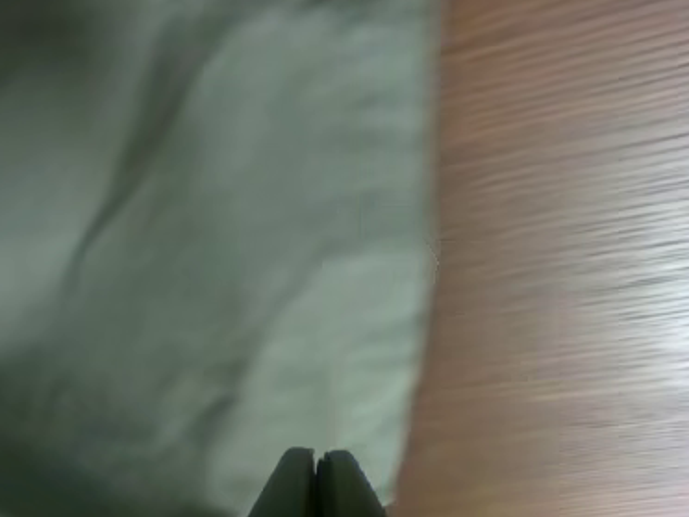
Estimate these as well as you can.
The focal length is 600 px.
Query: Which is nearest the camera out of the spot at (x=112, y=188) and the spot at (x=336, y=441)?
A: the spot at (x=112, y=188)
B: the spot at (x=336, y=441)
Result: A
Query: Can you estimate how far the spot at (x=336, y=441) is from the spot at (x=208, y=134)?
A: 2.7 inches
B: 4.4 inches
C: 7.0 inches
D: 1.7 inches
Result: B
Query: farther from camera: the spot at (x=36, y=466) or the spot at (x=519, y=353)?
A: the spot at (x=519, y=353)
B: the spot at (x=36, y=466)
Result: B
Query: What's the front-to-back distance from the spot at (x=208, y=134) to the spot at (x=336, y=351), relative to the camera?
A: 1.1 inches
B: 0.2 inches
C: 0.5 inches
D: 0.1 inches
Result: A
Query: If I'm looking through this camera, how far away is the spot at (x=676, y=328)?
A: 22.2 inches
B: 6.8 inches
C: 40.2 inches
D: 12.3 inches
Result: B
